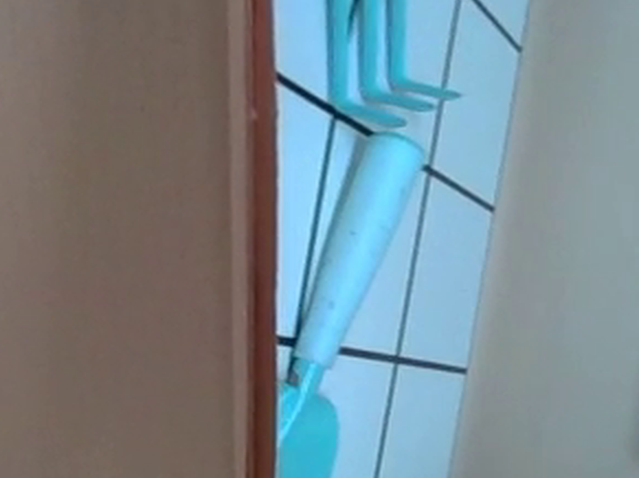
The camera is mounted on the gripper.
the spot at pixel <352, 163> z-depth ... 15.5 in.
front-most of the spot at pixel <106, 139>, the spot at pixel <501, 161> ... The spot at pixel <106, 139>.
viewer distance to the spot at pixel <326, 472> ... 14.7 in.
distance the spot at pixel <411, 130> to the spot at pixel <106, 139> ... 12.7 in.
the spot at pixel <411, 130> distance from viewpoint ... 17.3 in.
